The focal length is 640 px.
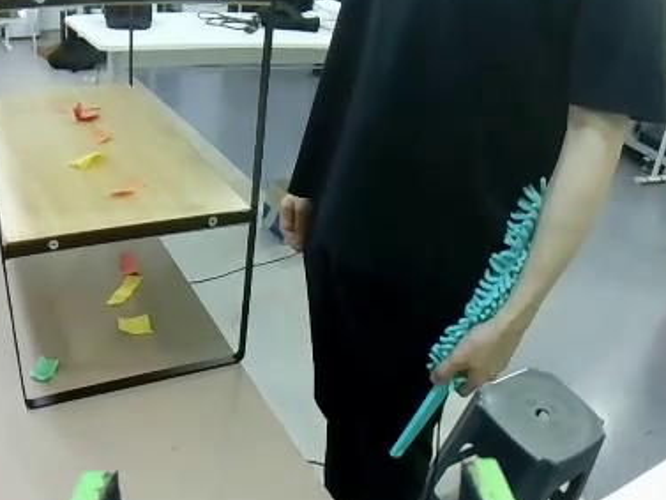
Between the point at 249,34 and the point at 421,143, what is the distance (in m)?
1.497

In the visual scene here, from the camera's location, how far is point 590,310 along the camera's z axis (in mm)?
2455

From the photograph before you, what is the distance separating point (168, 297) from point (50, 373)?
0.557ft

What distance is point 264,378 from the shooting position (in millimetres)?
1805

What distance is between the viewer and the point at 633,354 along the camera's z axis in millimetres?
2224

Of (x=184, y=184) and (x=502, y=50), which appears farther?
(x=502, y=50)

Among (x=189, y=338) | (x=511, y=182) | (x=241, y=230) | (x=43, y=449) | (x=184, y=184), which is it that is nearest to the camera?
(x=43, y=449)

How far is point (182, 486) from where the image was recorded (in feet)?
1.481

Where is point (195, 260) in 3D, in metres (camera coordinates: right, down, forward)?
(-0.501, 0.037, 2.286)

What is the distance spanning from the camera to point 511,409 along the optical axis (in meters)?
1.250

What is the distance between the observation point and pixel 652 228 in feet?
10.951

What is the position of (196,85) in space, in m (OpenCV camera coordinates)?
(-0.921, -1.149, 4.257)

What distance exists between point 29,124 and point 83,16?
1.782 m

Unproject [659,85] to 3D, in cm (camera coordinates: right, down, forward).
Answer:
(33.2, -16.6, 57.2)

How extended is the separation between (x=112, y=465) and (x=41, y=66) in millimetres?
4399

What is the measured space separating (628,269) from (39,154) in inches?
111.17

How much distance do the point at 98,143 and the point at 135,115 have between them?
0.095 metres

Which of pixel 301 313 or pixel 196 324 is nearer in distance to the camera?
pixel 196 324

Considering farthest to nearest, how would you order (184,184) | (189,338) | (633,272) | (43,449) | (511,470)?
(633,272) > (511,470) > (189,338) > (184,184) > (43,449)

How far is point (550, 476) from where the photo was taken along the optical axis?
3.763 ft

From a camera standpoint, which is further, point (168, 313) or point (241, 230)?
point (241, 230)

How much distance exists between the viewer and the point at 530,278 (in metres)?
0.686

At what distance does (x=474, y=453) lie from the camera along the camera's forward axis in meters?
1.268
